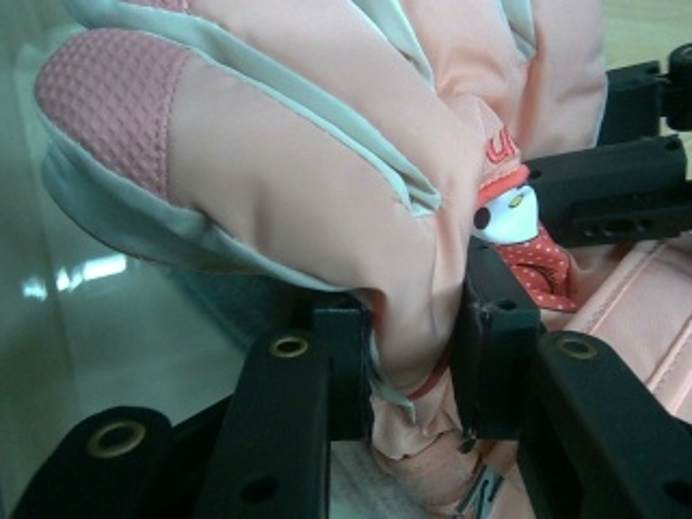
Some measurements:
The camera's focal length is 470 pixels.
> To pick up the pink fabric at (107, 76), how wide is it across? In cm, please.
1.8 cm.
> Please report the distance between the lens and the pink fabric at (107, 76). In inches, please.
2.7 in.
